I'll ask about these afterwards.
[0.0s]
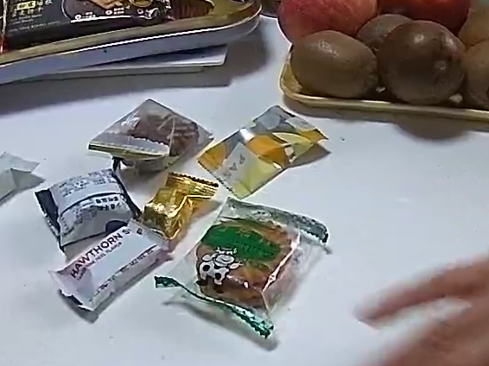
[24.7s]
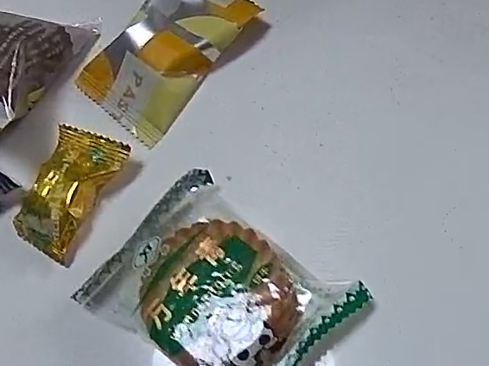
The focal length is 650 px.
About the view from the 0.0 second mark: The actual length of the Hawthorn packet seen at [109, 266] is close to 2.5 in.
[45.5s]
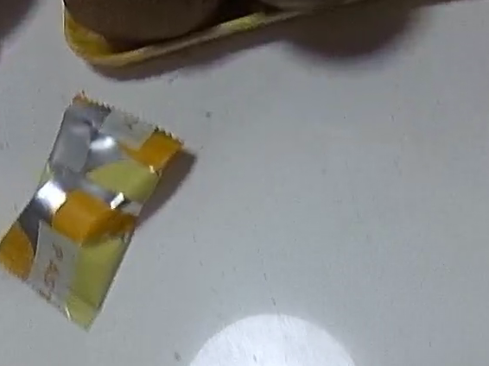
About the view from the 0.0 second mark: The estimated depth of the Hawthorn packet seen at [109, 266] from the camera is 13.7 in.
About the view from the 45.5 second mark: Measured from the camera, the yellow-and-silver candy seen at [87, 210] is 8.7 in away.
